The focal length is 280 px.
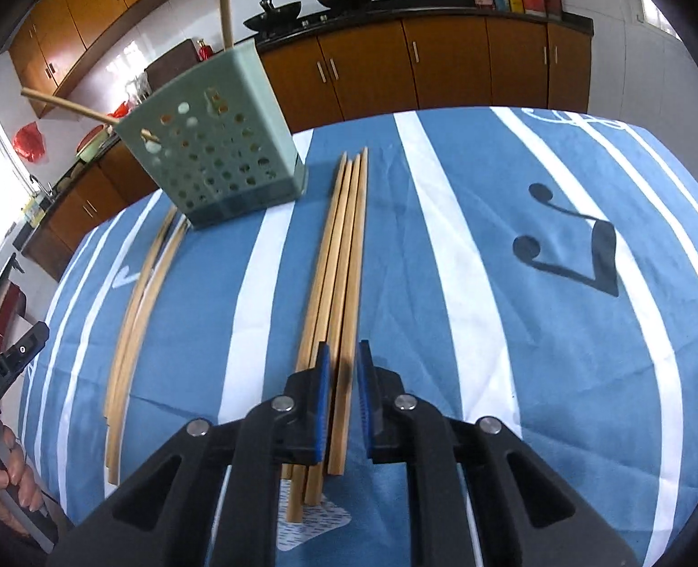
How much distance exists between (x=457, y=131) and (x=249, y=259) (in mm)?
242

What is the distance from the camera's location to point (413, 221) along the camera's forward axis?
0.600 ft

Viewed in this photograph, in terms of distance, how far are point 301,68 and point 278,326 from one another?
1.257 m

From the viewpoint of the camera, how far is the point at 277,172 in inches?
8.18

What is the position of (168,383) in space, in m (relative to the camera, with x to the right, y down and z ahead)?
(-0.125, 0.070, 0.154)

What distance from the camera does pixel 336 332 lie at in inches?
5.67

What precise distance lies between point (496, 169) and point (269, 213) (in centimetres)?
20.1

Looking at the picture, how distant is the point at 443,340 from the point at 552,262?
89 millimetres

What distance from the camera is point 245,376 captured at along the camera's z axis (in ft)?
0.478

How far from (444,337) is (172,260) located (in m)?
0.247

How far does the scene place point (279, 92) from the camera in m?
1.023

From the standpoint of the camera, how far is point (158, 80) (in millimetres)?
1122

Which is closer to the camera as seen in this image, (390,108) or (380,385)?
(380,385)

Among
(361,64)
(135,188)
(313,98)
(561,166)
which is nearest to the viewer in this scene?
(561,166)

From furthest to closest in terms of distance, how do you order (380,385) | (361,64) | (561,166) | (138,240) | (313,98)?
(313,98) → (361,64) → (138,240) → (561,166) → (380,385)

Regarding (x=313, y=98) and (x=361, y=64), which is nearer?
(x=361, y=64)

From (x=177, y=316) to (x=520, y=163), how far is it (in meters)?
0.317

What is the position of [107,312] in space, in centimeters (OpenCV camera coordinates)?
(-27.3, 3.4, 22.3)

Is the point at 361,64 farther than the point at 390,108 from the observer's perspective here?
No

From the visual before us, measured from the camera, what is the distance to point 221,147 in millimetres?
180

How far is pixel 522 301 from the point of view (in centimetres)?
13.1

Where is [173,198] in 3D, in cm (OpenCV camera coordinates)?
(-16.5, -8.0, 21.6)

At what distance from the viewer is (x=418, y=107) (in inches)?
44.38
